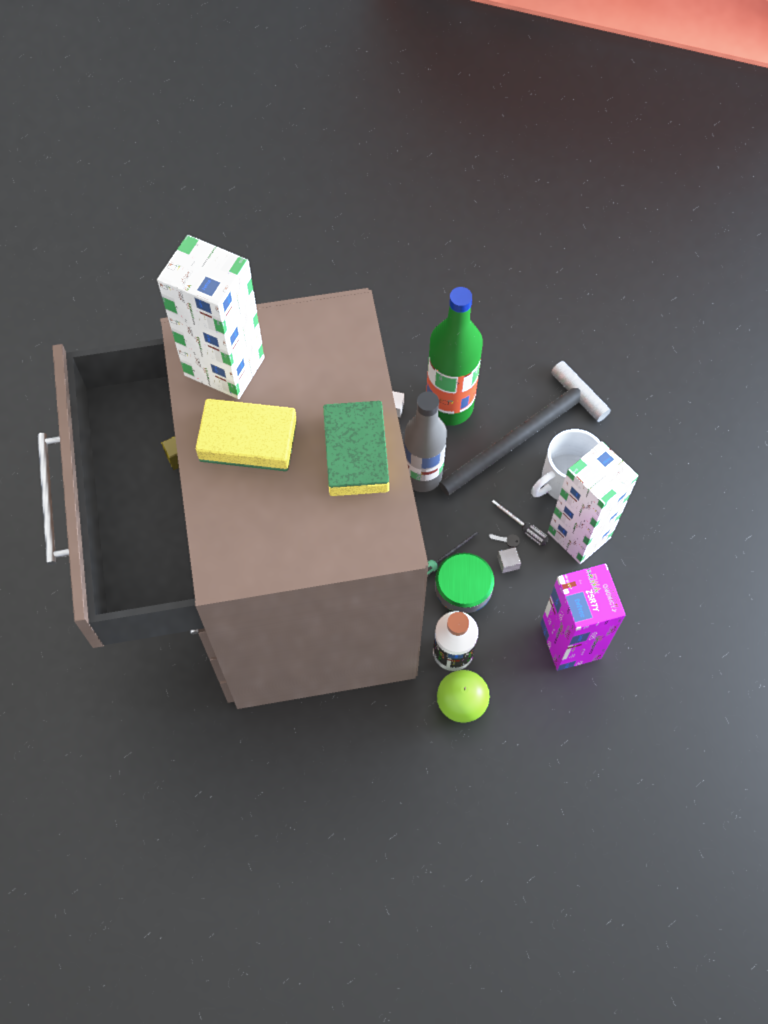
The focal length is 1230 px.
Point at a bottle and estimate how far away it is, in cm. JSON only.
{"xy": [455, 360], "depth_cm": 174.9}
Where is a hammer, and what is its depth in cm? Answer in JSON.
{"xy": [531, 426], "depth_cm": 189.5}
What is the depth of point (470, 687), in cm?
168.4
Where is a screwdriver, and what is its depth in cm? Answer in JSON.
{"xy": [526, 527], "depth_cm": 183.6}
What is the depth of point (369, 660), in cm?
163.9
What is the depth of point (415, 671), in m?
1.725
